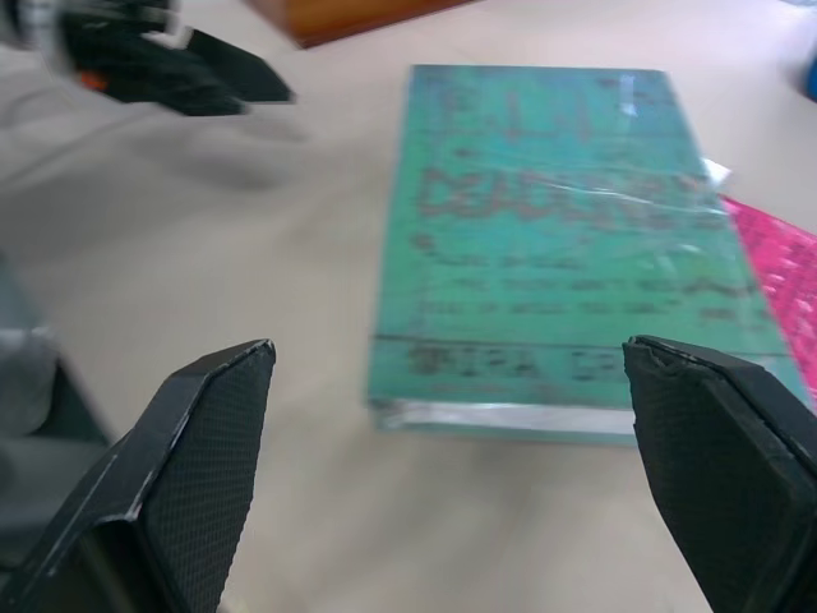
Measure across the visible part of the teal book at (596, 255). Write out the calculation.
Actual size ≈ 15.9 cm
Opposite edges: (384, 250), (745, 259)
Size in the image = √((745 − 384)² + (259 − 250)²) = 361 px
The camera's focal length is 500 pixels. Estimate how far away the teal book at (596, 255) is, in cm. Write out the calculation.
Distance = focal length × actual size ÷ size in the image = 500 × 15.9 ÷ 361 = 22.0 cm
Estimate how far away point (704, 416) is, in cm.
7.2
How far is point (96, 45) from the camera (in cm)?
25.5
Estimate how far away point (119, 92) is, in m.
0.27
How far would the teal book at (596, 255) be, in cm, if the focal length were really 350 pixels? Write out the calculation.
Distance = focal length × actual size ÷ size in the image = 350 × 15.9 ÷ 361 = 15.4 cm
